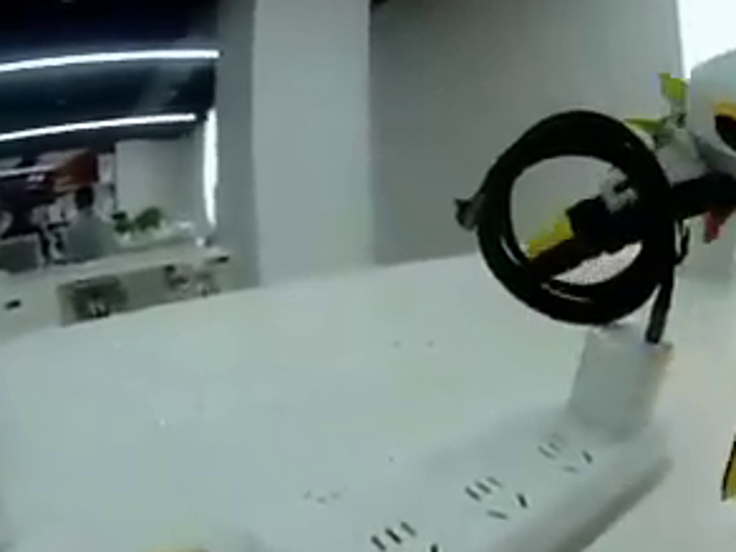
(1) Tell me how far into the scene the point at (276, 218) sits, measured from the camera.
Solution: Roughly 294 cm.
(2) Pick the nearer of the point at (172, 142) and the point at (182, 306).
Solution: The point at (182, 306).
(3) Can you measure the point at (172, 142) to the point at (182, 306)?
Solution: Roughly 456 cm.
(4) how far away is the point at (560, 190) from the point at (270, 104)
Solution: Roughly 166 cm.
(5) how far past the point at (676, 74) is the point at (560, 190), depth-wise
Solution: Roughly 67 cm.
(6) The point at (270, 104) is less than 400 cm from camera, true?
Solution: Yes.
(7) How far does the camera sit from the point at (570, 102)?
Solution: Roughly 255 cm.
(8) Tell me how far it is between the point at (570, 102) and the point at (276, 218).
Solution: Roughly 171 cm.
